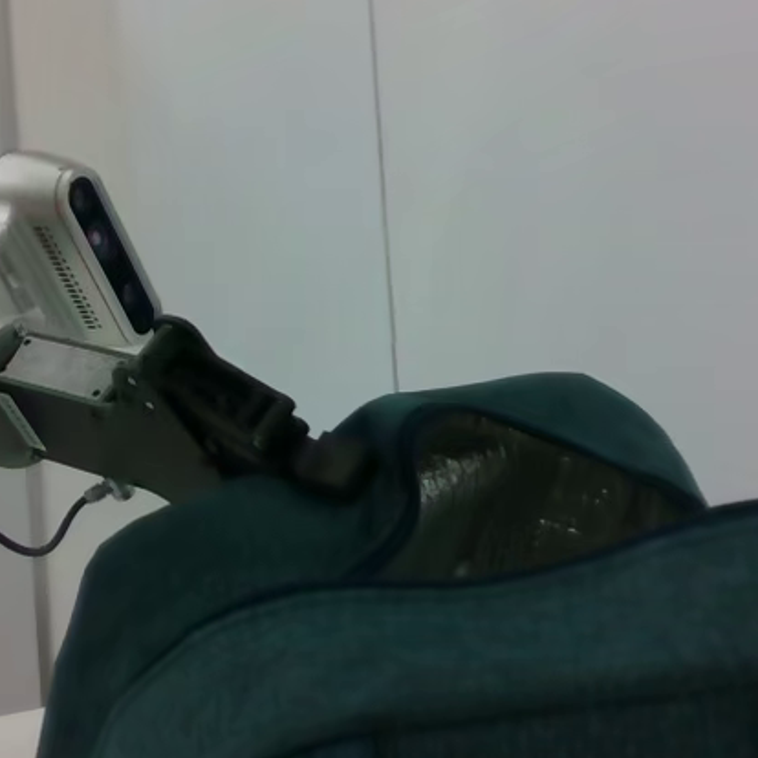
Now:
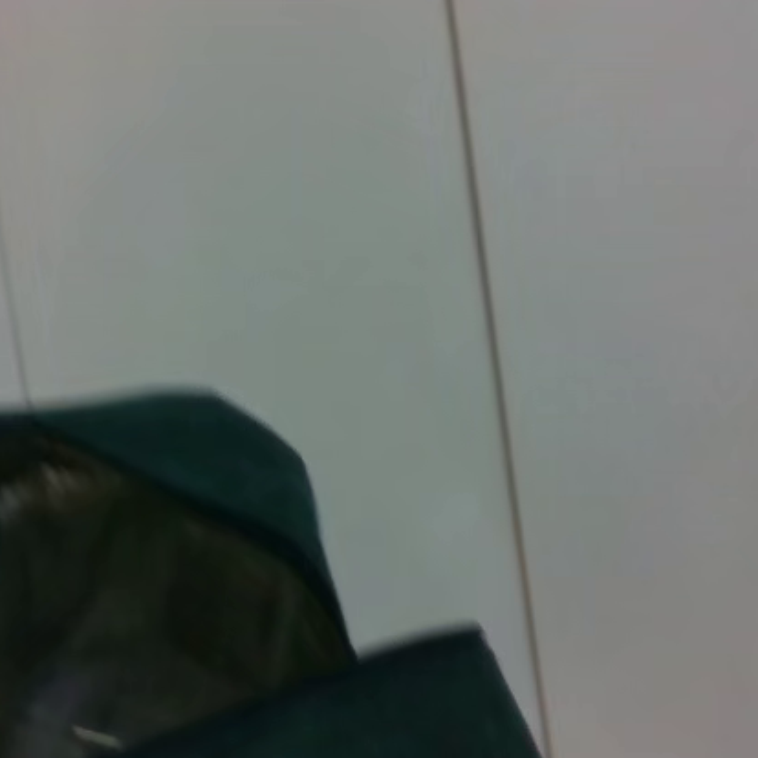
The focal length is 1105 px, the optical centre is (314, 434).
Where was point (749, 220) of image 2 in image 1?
out of view
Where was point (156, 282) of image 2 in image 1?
[542, 232]
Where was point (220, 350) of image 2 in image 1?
[608, 310]
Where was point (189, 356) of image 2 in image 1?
[571, 314]
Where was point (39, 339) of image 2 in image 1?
[407, 286]
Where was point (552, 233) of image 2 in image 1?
out of view
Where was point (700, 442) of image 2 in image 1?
out of view
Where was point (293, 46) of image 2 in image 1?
out of view
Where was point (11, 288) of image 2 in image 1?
[384, 231]
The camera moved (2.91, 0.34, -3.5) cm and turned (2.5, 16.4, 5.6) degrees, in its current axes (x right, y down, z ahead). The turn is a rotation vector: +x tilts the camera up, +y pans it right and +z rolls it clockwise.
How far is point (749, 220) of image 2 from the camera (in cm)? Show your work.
In image 1: out of view, so can't triangulate
Depth by eye ≈ 40.9 cm
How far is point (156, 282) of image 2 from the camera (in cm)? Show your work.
In image 1: (542, 232)
Lens distortion: small
With the camera's turn undone = (542, 232) rotated by (-2.5, -16.4, -5.6) degrees = (204, 279)
Disparity in x = 204 - 156 = 48 px
Pixels from centre = 204 - 314 = -110 px
Depth = (focal length · move right - pixels from centre · move ahead) / disparity = (1105 · 2.91 - (-110) · (-3.5)) / 48 = (3215.55 - 385) / 48 = 2830.55 / 48 = 59.0 cm
